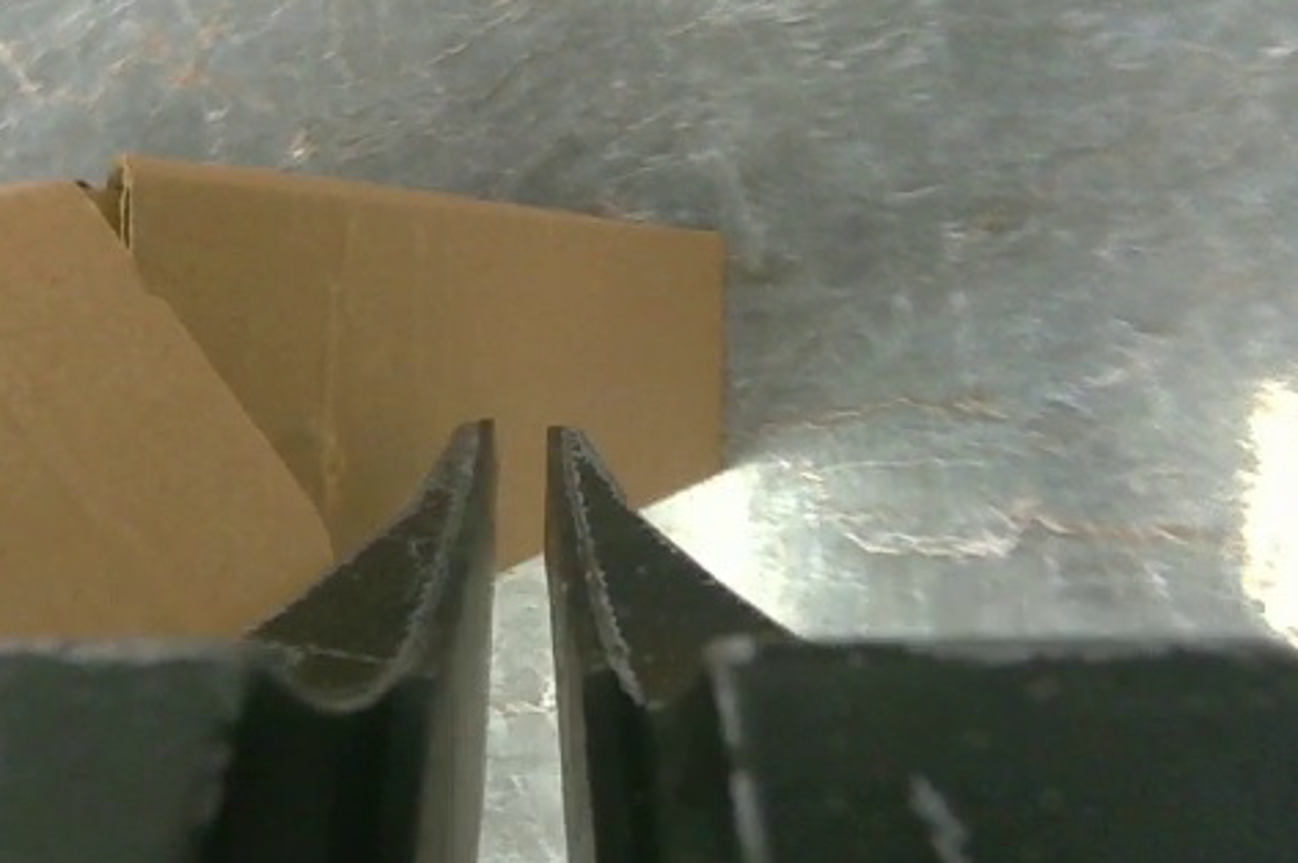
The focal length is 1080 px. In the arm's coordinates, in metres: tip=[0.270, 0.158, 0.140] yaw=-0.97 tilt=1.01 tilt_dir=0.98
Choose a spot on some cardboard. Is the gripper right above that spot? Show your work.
Cardboard: at (369, 317)
Where the gripper would land: (520, 449)
Error right in the picture ≈ -0.016 m
Error up in the picture ≈ 0.018 m
Picture right, in the arm's axes = (cos(yaw), sin(yaw)) = (cos(-0.97), sin(-0.97)) = (0.565, -0.825)
Picture up, in the arm's axes = (-sin(yaw), cos(yaw)) = (0.825, 0.565)
Move = error right · picture right + error up · picture up = -0.016 · (0.565, -0.825) + 0.018 · (0.825, 0.565) = (0.006, 0.023) m
Target = tip + move = (0.270, 0.158) + (0.006, 0.023) = (0.276, 0.181) m
Length of the move = √(0.006² + 0.023²) = 0.024 m
Lined up (within 0.02 m)? 0.024 ≥ 0.02, so no
